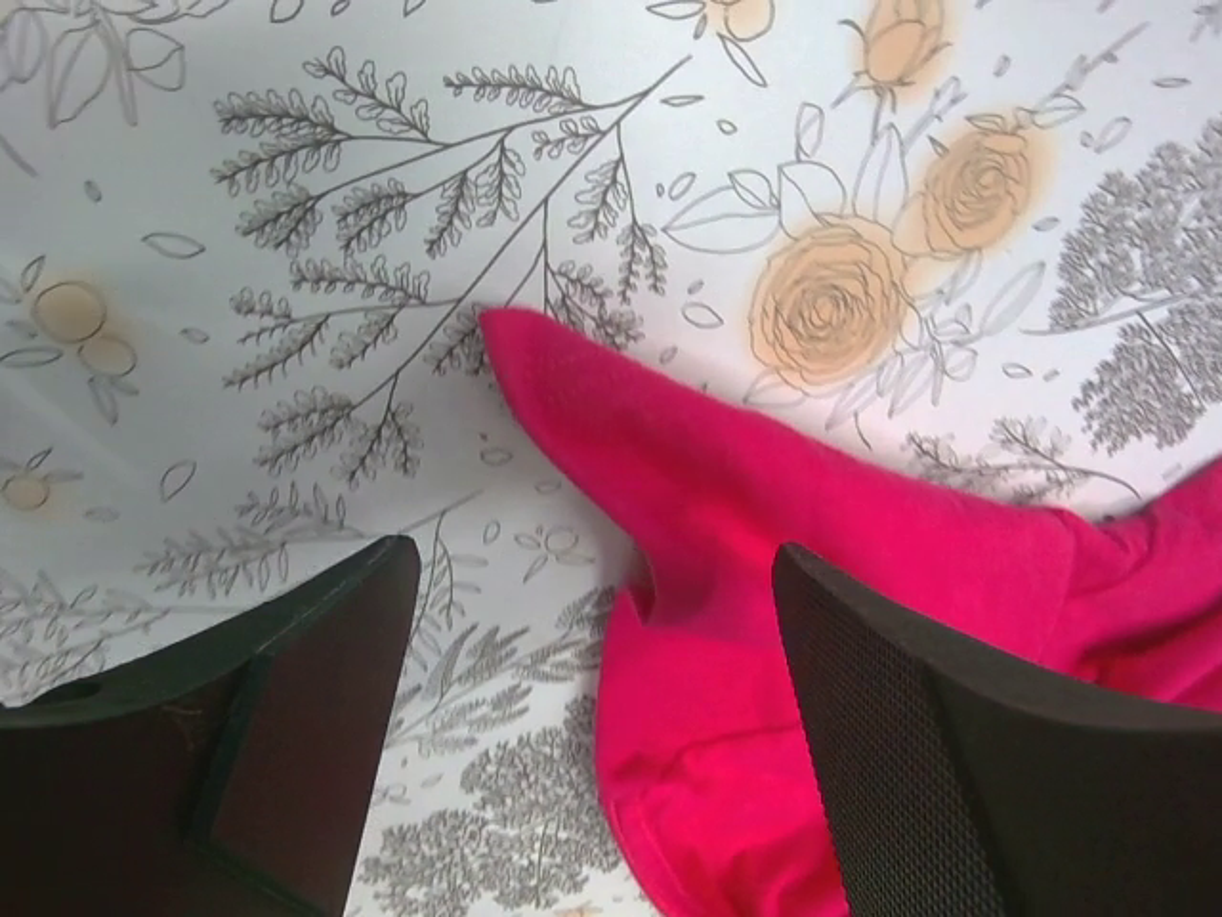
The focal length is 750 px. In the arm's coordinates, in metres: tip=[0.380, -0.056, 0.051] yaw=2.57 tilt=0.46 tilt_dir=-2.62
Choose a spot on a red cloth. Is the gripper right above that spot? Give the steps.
Red cloth: at (707, 784)
Where the gripper would land: (558, 475)
Error right in the picture ≈ 0.044 m
Error up in the picture ≈ -0.113 m
Picture right, in the arm's axes = (cos(yaw), sin(yaw)) = (cos(2.57), sin(2.57)) = (-0.841, 0.541)
Picture up, in the arm's axes = (-sin(yaw), cos(yaw)) = (-0.541, -0.841)
Move = error right × picture right + error up × picture up = 0.044 × (-0.841, 0.541) + (-0.113) × (-0.541, -0.841) = (0.024, 0.119) m
Target = tip + move = (0.380, -0.056) + (0.024, 0.119) = (0.404, 0.063) m
Distance to move = √(0.024² + 0.119²) = 0.121 m
Lined up (within 0.02 m)? 0.121 ≥ 0.02, so no
